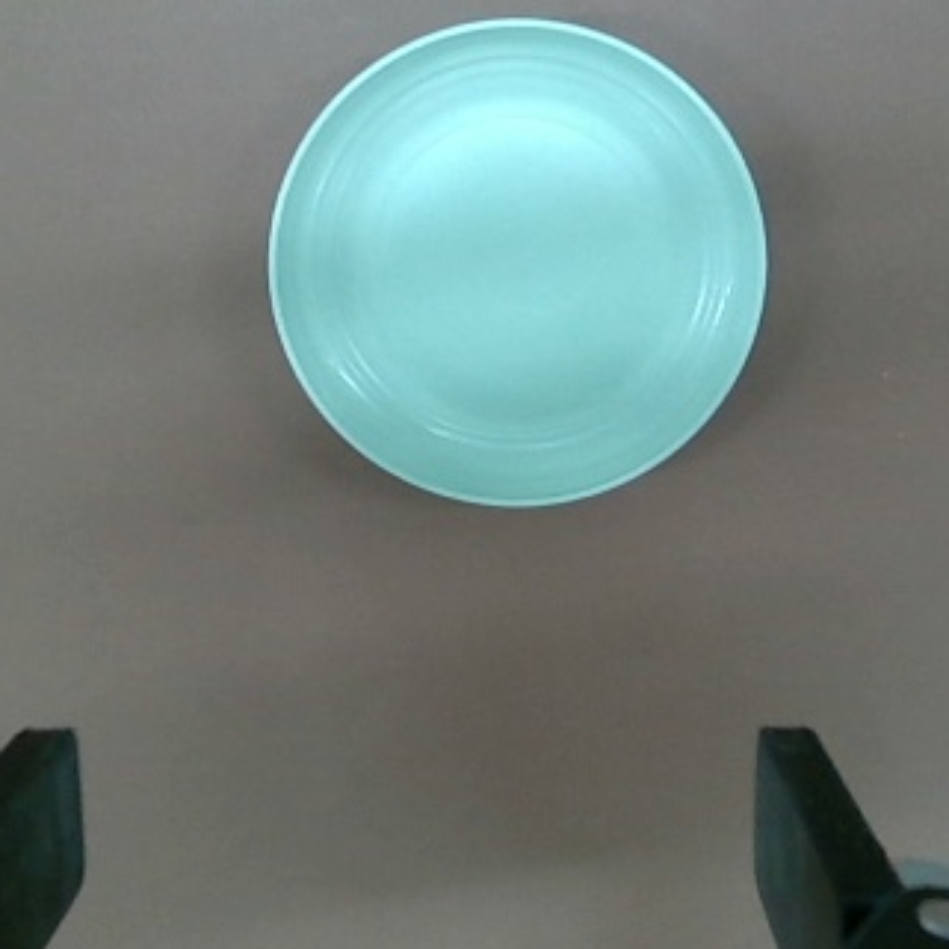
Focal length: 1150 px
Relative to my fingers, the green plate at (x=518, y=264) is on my right.
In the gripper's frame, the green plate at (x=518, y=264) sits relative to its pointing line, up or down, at 0.058 m up.
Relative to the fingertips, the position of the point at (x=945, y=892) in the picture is lower.
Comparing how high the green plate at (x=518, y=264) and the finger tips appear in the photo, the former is higher.
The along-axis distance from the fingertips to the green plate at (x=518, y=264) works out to 0.317 m.
